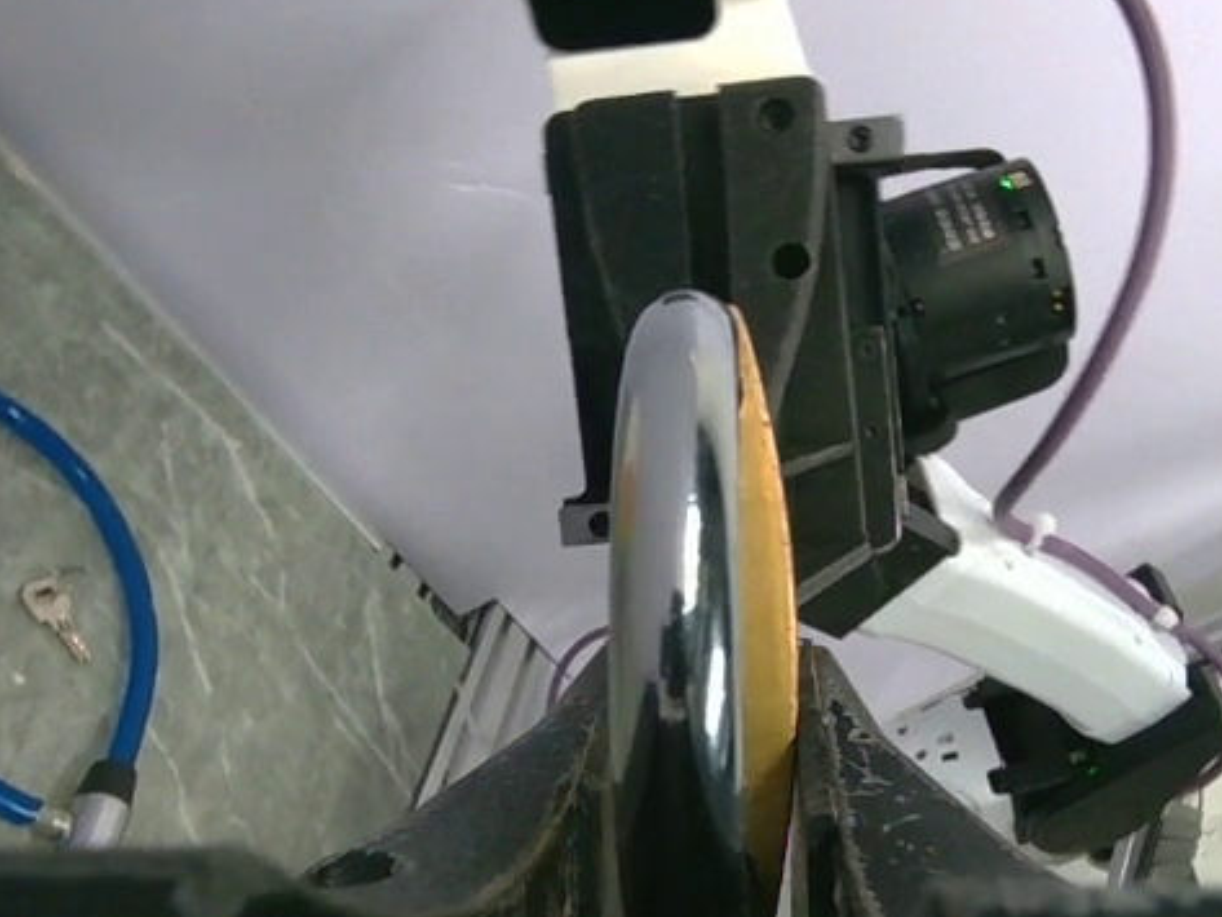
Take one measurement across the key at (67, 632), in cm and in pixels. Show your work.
Physical size: about 4.5 cm
Endpoints: (34, 582), (87, 661)
Size in the image = sqrt((87 - 34)^2 + (661 - 582)^2) = 95 px
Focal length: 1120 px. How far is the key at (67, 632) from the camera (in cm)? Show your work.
Distance from the camera = focal length * physical size / size in the image = 1120 * 4.5 / 95 = 53.1 cm
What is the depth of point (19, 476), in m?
0.54
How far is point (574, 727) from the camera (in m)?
0.11
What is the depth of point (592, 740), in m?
0.11
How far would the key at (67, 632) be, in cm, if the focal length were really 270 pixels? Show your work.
Distance from the camera = focal length * physical size / size in the image = 270 * 4.5 / 95 = 12.8 cm
